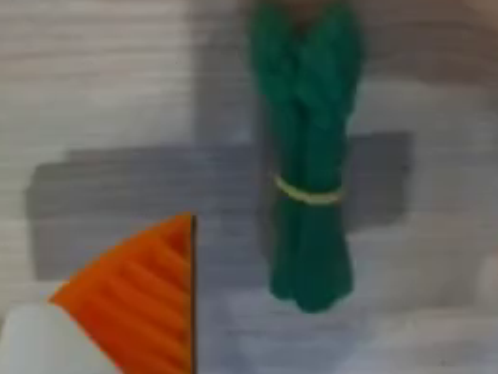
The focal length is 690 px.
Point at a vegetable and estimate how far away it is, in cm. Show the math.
Position in the image: (306, 169)
Edge pixels: (306, 23), (306, 312)
Span in the image = 312 − 23 = 289 px
Actual span ≈ 9.4 cm
Depth = focal length × actual span ÷ span in the image = 690 × 9.4 ÷ 289 = 22.4 cm
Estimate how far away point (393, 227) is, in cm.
24.6
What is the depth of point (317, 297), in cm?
23.2
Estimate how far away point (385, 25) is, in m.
0.220
